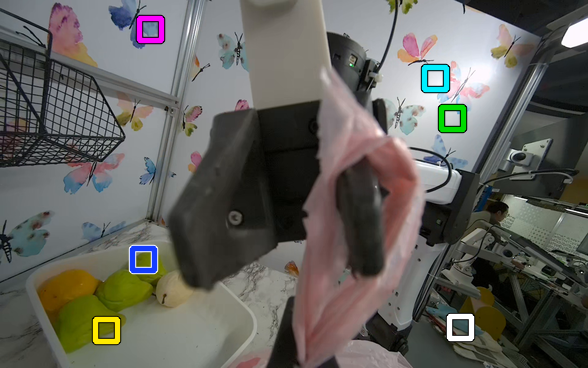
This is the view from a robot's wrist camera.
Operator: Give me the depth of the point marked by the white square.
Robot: 767 millimetres
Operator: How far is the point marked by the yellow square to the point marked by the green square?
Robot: 1010 millimetres
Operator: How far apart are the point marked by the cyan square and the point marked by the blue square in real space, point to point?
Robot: 952 millimetres
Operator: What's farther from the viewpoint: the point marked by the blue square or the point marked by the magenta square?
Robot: The point marked by the magenta square
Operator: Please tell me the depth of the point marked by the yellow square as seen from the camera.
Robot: 347 millimetres
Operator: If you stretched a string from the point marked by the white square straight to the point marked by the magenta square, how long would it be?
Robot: 1344 millimetres
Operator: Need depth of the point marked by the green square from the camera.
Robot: 690 millimetres
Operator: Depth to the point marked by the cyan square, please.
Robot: 668 millimetres
